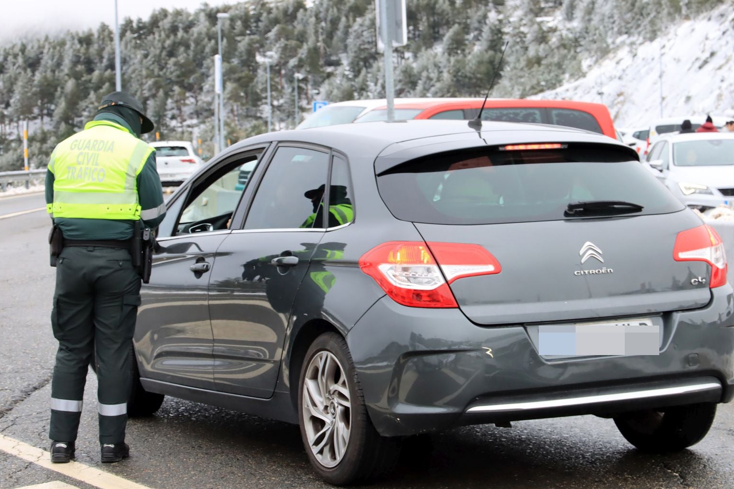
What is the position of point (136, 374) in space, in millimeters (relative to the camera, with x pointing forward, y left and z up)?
(6054, 1216, -685)

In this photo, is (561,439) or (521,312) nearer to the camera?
(521,312)

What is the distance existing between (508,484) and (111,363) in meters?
1.91

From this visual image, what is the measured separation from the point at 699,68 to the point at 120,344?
6955cm

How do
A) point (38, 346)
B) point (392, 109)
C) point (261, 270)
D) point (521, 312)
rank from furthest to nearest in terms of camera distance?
point (392, 109), point (38, 346), point (261, 270), point (521, 312)

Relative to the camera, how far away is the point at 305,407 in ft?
15.6

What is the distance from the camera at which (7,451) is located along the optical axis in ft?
17.6

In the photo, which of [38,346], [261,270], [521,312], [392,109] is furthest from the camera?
[392,109]

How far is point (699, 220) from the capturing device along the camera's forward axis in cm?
468

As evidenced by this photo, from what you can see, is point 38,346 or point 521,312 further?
point 38,346

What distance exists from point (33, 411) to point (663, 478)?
3.44 meters

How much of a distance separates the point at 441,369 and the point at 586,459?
1.27 m

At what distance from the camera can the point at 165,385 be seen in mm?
5756

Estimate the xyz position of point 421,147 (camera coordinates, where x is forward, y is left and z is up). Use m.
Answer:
(4.62, -0.22, 0.39)

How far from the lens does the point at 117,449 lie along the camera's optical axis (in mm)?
5189

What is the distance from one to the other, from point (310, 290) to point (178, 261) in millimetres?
1298

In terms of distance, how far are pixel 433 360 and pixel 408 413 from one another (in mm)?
229

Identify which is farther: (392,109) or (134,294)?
(392,109)

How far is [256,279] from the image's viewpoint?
4986 millimetres

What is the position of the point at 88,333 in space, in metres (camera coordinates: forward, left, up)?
(5.30, 1.29, -0.41)

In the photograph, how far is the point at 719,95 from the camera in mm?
64162

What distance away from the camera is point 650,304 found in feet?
14.2

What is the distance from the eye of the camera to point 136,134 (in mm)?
5560
